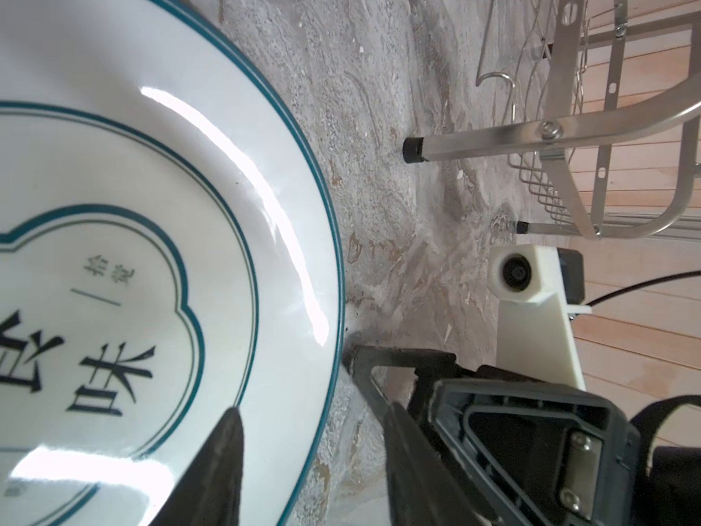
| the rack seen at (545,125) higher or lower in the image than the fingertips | Higher. |
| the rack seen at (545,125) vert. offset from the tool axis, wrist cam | 5.2cm up. |
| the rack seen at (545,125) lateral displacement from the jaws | 11.3cm to the right. |
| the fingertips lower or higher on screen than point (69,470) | Higher. |
